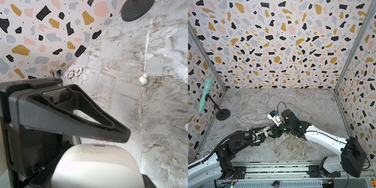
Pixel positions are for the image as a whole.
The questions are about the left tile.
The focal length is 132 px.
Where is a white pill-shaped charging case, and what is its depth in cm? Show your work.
Position in the image: (95, 174)
Opposite edges: (51, 178), (143, 181)
Apparent size = sqrt((143 - 51)^2 + (181 - 178)^2) = 92 px
Physical size: about 5.9 cm
Depth = focal length * physical size / apparent size = 132 * 5.9 / 92 = 8.5 cm
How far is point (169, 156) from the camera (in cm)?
24.3
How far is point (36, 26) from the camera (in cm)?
49.5
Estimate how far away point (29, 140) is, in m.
0.10
